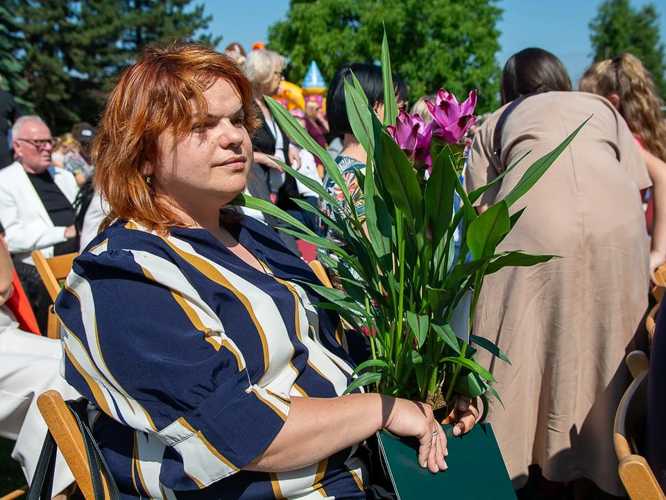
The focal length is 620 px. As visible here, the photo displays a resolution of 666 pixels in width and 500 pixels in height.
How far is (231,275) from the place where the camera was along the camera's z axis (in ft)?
4.49

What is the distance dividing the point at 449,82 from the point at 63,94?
63.9 feet

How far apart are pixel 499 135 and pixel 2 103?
4325 millimetres

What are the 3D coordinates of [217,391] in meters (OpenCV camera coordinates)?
(-0.21, 0.26, 1.14)

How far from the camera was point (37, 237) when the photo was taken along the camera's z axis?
3731 mm

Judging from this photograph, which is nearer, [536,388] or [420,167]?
[420,167]

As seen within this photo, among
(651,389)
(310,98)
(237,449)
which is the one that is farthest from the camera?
(310,98)

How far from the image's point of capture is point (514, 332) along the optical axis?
7.42 feet

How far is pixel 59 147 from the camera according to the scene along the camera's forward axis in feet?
25.1

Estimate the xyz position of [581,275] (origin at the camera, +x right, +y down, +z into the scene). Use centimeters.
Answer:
(90, 9, 222)

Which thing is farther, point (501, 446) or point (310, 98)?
point (310, 98)

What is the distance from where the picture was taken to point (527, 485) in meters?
2.52

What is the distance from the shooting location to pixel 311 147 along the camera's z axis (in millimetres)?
1363

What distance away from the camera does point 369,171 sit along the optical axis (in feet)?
4.31

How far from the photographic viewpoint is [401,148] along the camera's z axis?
3.92ft

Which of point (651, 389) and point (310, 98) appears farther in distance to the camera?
point (310, 98)

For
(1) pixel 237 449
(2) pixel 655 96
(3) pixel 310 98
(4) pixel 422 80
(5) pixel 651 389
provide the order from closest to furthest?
(1) pixel 237 449 < (5) pixel 651 389 < (2) pixel 655 96 < (3) pixel 310 98 < (4) pixel 422 80

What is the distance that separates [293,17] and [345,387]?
3137cm

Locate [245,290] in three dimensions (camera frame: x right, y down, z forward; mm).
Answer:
(-194, 90, 1360)

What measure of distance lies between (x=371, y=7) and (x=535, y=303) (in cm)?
2907

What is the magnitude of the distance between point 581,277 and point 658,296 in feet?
1.77

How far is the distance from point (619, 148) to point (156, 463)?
202 cm

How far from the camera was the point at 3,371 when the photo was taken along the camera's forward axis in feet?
7.00
